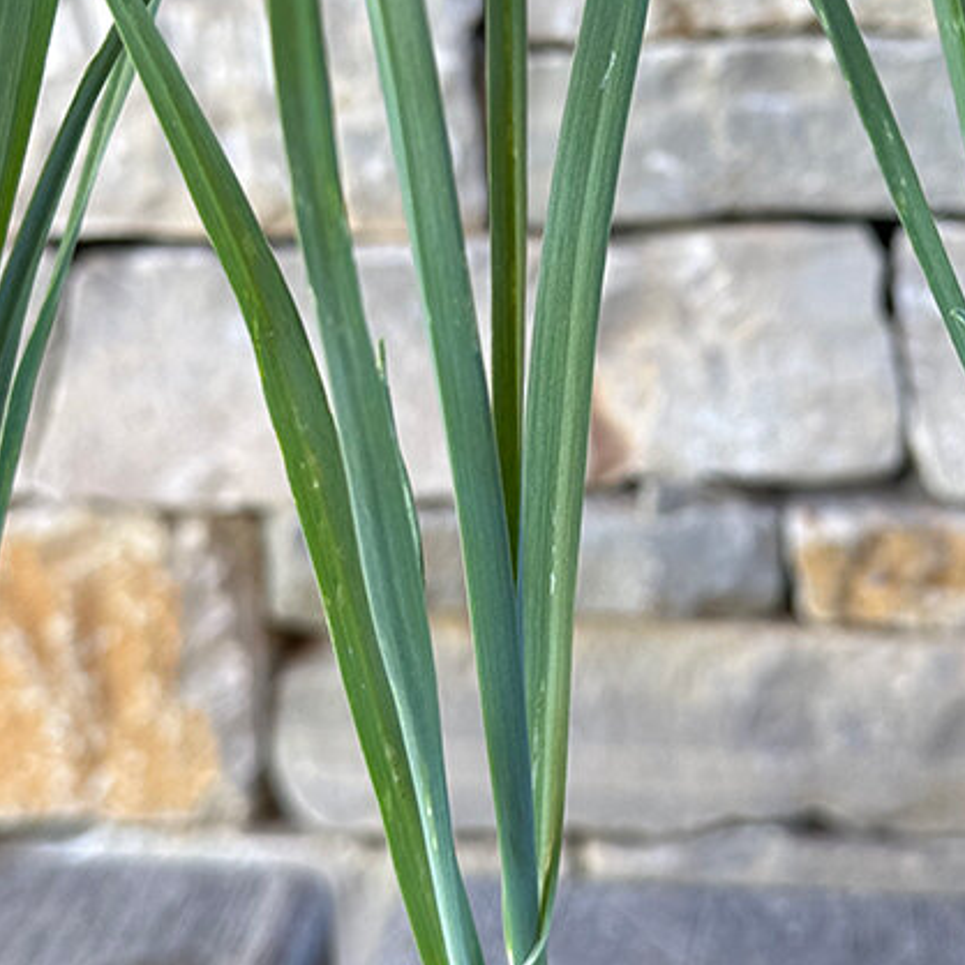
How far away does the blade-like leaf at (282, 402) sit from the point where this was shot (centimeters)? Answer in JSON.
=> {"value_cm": 41.0}
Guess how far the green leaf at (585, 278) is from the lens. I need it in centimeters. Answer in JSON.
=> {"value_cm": 42.4}
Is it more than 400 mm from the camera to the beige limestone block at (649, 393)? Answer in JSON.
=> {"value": true}
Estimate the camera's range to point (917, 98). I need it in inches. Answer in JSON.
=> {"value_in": 25.8}
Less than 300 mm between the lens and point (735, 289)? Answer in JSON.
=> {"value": false}
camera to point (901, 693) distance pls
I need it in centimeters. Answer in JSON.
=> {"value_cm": 73.1}
